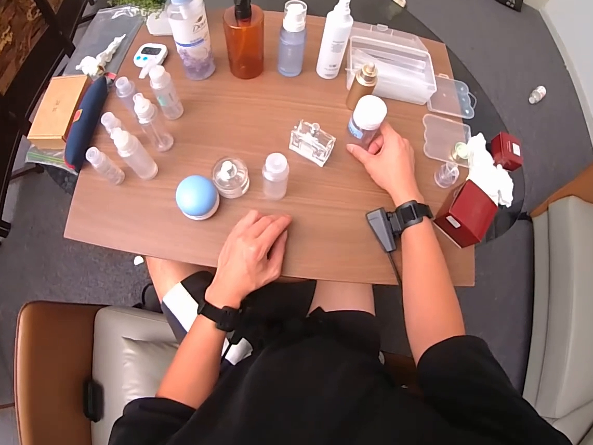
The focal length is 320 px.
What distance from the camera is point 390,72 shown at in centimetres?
56.9

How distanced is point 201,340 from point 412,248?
331mm

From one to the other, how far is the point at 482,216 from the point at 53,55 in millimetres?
1897

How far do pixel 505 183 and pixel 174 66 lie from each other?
733 mm

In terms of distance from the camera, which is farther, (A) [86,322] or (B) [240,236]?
(A) [86,322]

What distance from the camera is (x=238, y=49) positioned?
521 millimetres

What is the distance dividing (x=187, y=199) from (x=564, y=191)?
1393 millimetres

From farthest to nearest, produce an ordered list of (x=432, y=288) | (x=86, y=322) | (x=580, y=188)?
(x=580, y=188) > (x=86, y=322) > (x=432, y=288)

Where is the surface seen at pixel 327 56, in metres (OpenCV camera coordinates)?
(0.058, -0.298, 0.525)

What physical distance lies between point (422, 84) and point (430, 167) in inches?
6.67

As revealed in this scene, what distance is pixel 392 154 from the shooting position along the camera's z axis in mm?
479

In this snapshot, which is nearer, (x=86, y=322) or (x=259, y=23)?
(x=259, y=23)

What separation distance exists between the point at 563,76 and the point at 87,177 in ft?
9.650

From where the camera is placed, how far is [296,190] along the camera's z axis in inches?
20.38

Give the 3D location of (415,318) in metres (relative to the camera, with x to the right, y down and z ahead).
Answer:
(0.174, 0.143, 0.433)

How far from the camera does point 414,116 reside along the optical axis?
1.937 ft

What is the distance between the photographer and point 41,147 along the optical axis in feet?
1.745

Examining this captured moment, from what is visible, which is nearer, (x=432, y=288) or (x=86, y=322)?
(x=432, y=288)

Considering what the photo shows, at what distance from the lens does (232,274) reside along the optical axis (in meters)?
0.439

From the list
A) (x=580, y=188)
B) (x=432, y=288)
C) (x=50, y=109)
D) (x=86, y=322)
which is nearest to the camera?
(x=432, y=288)

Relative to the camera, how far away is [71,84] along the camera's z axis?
50.7cm

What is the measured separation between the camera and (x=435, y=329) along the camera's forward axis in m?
0.413

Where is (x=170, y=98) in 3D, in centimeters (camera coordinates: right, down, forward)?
(-20.9, -20.3, 47.4)
